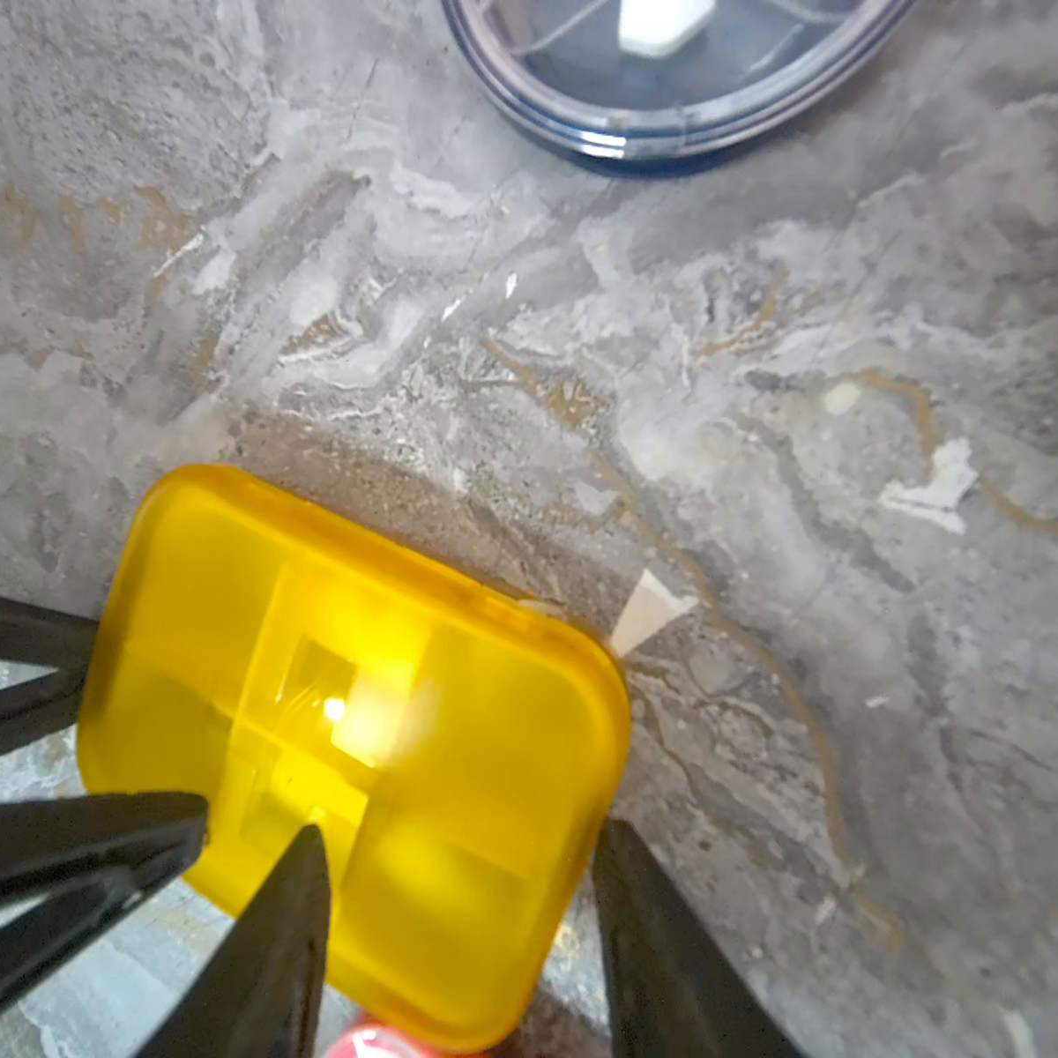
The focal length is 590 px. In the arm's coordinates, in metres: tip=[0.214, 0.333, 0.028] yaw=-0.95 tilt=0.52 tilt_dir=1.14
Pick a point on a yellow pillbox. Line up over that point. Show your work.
Yellow pillbox: pixel (392, 698)
Where the gripper would land: (477, 854)
Error right in the picture ≈ -0.015 m
Error up in the picture ≈ 0.023 m
Picture right, in the arm's axes = (cos(yaw), sin(yaw)) = (cos(-0.95), sin(-0.95)) = (0.582, -0.813)
Picture up, in the arm's axes = (-sin(yaw), cos(yaw)) = (0.813, 0.582)
Move = error right × picture right + error up × picture up = -0.015 × (0.582, -0.813) + 0.023 × (0.813, 0.582) = (0.010, 0.026) m
Target = tip + move = (0.214, 0.333) + (0.010, 0.026) = (0.224, 0.359) m
Distance to move = √(0.010² + 0.026²) = 0.028 m
Lined up to begin with (within 0.02 m)? 0.028 ≥ 0.02, so no
